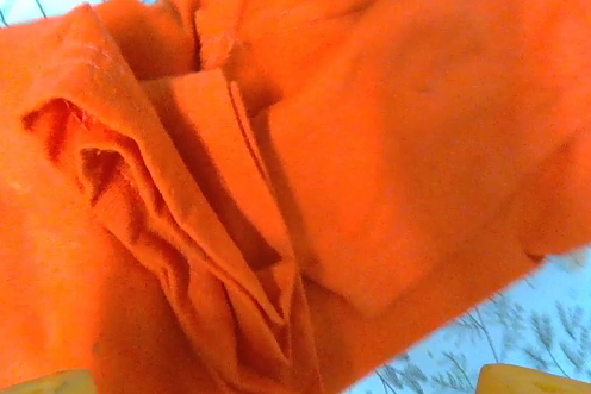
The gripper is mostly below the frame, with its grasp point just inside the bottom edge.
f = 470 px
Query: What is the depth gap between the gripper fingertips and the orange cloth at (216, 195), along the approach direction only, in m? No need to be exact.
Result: Something like 0.06 m.
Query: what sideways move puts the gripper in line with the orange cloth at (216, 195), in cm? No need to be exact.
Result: Something like 2 cm left.
